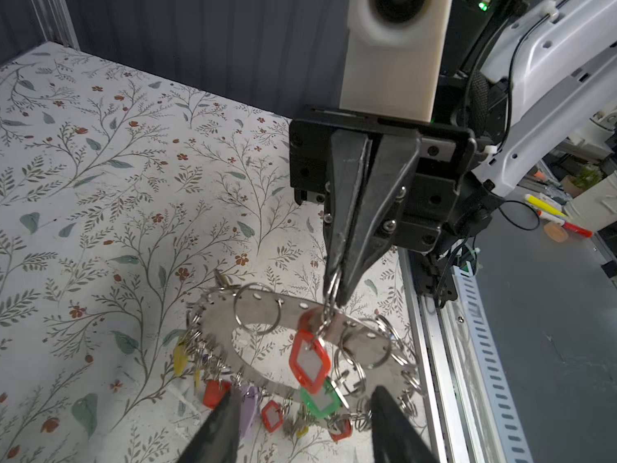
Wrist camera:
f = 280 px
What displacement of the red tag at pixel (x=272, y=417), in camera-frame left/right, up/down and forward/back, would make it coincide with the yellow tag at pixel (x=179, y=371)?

left 3.6 in, then up 1.8 in, then back 0.3 in

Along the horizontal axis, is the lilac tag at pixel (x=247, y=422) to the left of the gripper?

yes

